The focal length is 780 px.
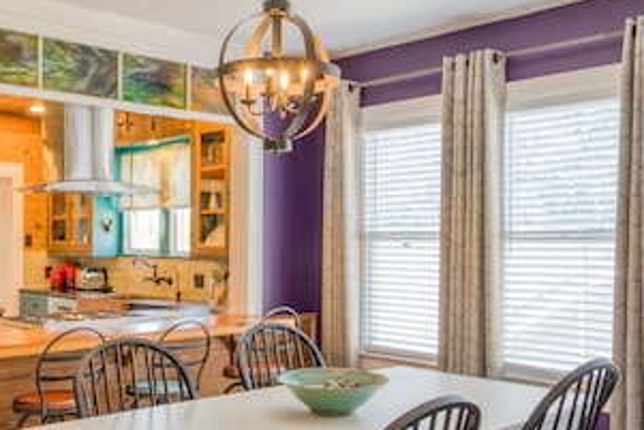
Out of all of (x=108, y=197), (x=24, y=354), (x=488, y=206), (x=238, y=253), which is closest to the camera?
(x=24, y=354)

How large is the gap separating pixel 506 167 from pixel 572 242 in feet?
1.82

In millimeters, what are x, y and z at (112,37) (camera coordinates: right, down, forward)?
(-1163, -976, 4280)

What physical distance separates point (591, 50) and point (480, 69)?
1.85 ft

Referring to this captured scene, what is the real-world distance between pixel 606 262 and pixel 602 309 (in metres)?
0.23

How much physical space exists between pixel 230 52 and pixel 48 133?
2.08m

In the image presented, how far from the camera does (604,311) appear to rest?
3.90 metres

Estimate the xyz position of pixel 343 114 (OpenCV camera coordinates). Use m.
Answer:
(0.13, -0.64, 5.03)

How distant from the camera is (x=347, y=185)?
497cm

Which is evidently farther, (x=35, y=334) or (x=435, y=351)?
(x=435, y=351)

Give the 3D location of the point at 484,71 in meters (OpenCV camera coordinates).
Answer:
(0.87, -0.76, 4.30)

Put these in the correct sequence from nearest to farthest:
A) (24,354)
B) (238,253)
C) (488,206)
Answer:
(24,354) < (488,206) < (238,253)

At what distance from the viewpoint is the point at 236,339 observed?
4511mm

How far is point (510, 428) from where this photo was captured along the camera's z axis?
2.56 meters

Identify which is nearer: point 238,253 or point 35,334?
point 35,334

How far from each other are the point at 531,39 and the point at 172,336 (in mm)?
2502

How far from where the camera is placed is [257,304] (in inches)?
201

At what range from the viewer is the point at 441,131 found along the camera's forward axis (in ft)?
14.8

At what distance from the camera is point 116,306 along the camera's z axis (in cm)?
625

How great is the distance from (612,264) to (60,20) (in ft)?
10.0

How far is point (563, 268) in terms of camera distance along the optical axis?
4.07 meters

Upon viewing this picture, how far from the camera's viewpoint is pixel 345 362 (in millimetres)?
4916
